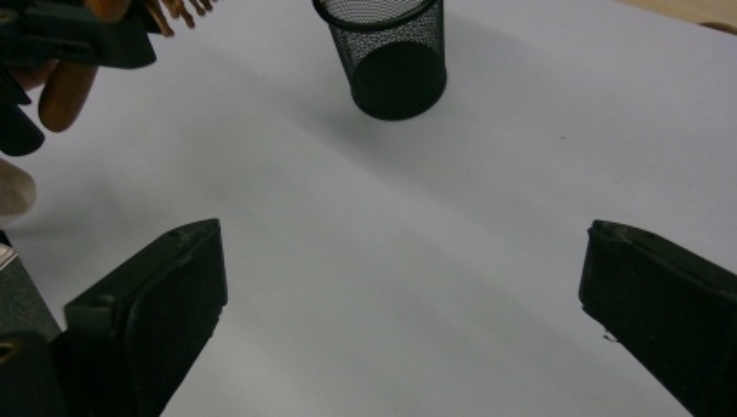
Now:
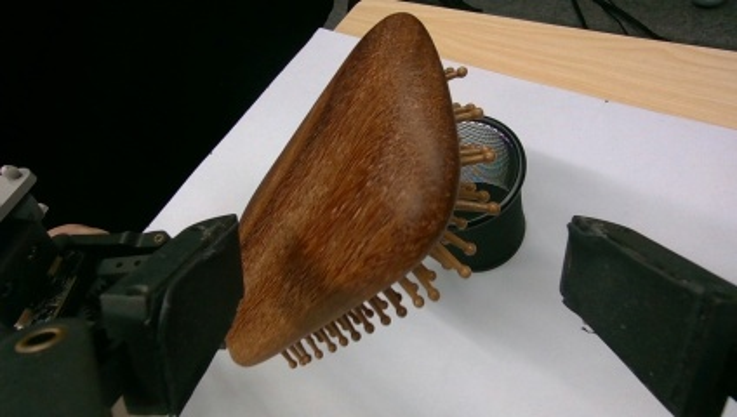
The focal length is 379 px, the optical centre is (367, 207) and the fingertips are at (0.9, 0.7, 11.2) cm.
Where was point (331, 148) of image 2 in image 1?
out of view
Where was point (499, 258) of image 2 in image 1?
[413, 106]
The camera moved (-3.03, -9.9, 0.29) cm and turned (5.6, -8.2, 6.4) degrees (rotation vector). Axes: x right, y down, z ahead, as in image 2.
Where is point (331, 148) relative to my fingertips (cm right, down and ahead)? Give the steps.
In image 1: out of view, so can't triangulate
Depth by eye ≈ 11.0 cm
Right of the camera = (x − centre x) × depth / focal length = (331 − 367) × 11.0 / 379 = -1.0 cm
Down from the camera = (y − centre y) × depth / focal length = (148 − 207) × 11.0 / 379 = -1.7 cm
From the fingertips = (right, down, depth) − fingertips = (-1.0, -1.7, 11.0) − (0.9, 0.7, 11.2) = (-1.9, -2.4, -0.2) cm
Between the fingers? no
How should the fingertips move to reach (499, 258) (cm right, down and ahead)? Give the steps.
In image 1: (413, 106)
Lens distortion: small
Corrected for the turn = (413, 106) rotated by (-5.6, 8.2, -6.4) degrees = (458, 135)
Shift in y = 135 − 258 = -123 px
Pixels from centre = 135 − 207 = -72 px
Depth = (focal length × move down − pixels from centre × move ahead) / shift = (379 × (-9.9) − (-72) × 0.29) / (-123) = (-3752.1 − (-20.88)) / (-123) = -3731.22 / (-123) = 30.3 cm
Right of the camera = (x − centre x) × depth / focal length = (499 − 367) × 30.3 / 379 = 10.6 cm
Down from the camera = (y − centre y) × depth / focal length = (258 − 207) × 30.3 / 379 = 4.1 cm
From the fingertips = (right, down, depth) − fingertips = (10.6, 4.1, 30.3) − (0.9, 0.7, 11.2) = (9.7, 3.4, 19.1) cm
Between the fingers? no
